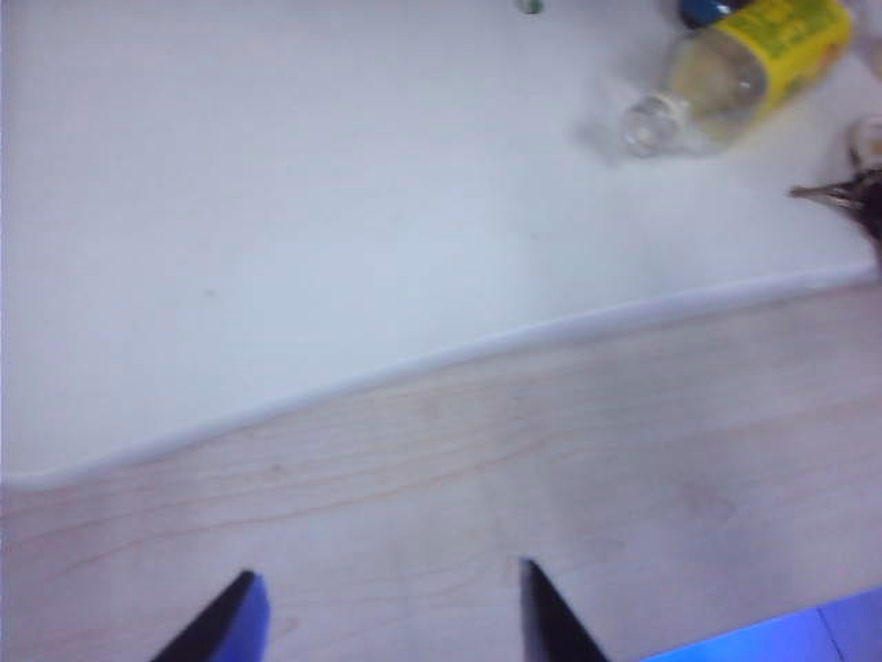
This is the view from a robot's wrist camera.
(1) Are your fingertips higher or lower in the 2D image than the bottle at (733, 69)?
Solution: lower
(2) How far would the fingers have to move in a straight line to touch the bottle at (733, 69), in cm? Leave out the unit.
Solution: 34.2
